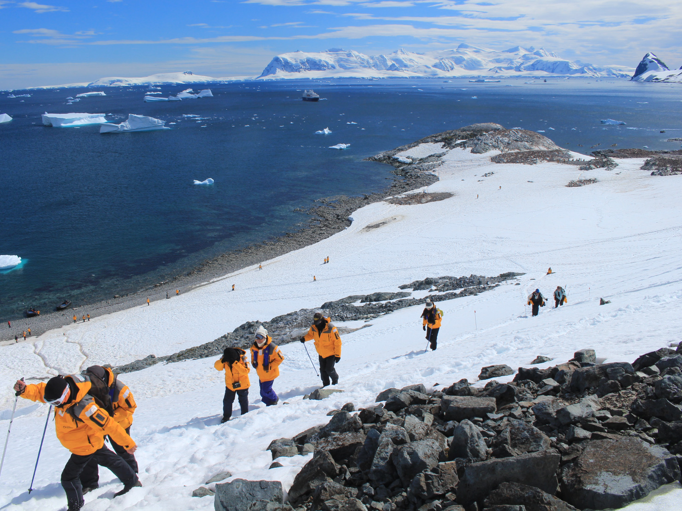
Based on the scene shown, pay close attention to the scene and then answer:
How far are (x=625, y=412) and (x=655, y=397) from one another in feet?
1.62

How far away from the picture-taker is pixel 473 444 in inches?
181

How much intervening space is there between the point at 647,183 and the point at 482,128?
35513 mm

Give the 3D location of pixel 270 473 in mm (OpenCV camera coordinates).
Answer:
(-858, 2638, 5319)

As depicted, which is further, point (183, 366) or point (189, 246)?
point (189, 246)

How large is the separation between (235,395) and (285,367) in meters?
4.42

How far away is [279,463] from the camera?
5.56m

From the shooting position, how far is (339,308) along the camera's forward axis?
19.7m

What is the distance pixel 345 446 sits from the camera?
17.1 feet

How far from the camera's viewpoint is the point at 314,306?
849 inches

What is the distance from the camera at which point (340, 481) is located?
15.8 feet

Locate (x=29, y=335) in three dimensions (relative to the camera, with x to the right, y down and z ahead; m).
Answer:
(-17.01, 4.39, 23.83)

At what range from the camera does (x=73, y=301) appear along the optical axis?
28.7 metres

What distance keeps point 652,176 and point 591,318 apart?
38680 millimetres

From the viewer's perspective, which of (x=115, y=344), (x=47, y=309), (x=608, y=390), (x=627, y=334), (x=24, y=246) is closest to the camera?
(x=608, y=390)

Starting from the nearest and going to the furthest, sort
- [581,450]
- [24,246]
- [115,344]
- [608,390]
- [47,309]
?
[581,450], [608,390], [115,344], [47,309], [24,246]

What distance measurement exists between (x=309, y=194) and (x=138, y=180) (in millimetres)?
23229

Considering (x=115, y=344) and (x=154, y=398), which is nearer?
(x=154, y=398)

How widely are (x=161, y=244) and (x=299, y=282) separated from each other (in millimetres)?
17132

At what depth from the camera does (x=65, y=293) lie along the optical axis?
29.5m

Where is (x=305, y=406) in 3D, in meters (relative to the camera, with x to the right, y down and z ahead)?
(-0.63, 2.71, 7.88)

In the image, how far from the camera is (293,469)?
211 inches

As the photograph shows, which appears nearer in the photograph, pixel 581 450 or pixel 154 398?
pixel 581 450
